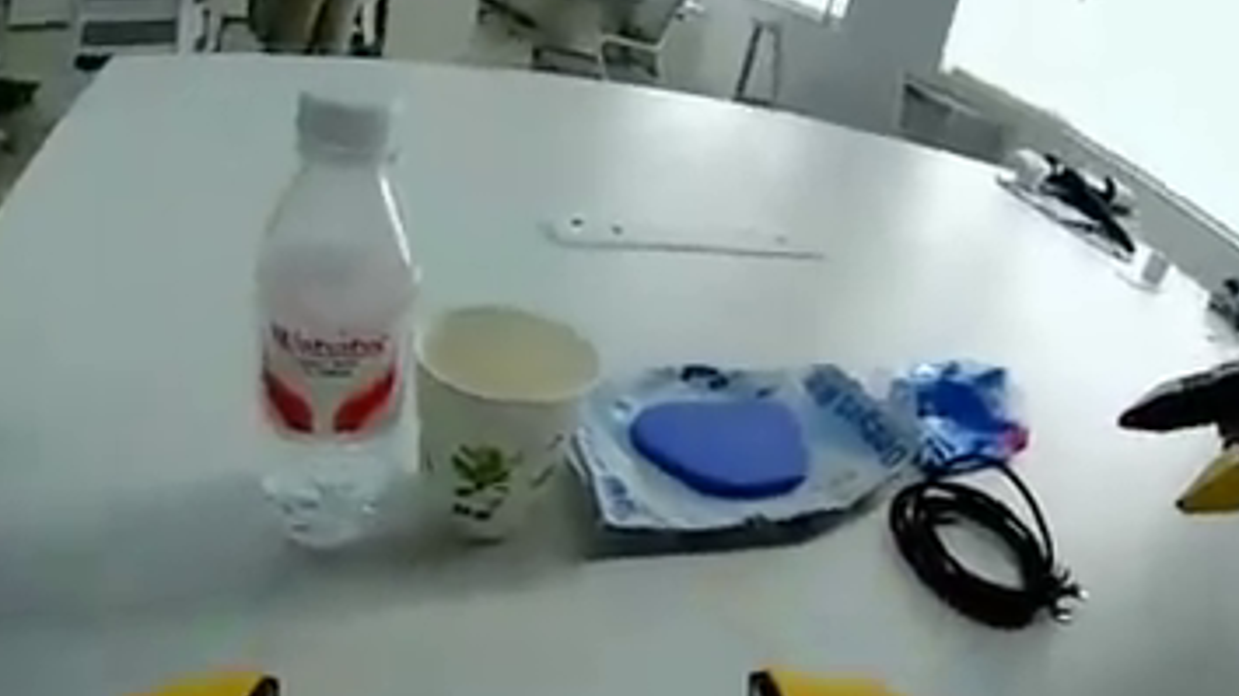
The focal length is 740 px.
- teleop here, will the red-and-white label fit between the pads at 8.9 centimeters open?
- yes
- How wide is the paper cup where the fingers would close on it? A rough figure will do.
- roughly 6 centimeters
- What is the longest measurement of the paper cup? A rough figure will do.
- roughly 9 centimeters
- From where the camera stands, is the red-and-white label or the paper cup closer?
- the red-and-white label
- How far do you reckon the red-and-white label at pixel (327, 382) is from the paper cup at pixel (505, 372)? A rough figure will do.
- roughly 9 centimeters
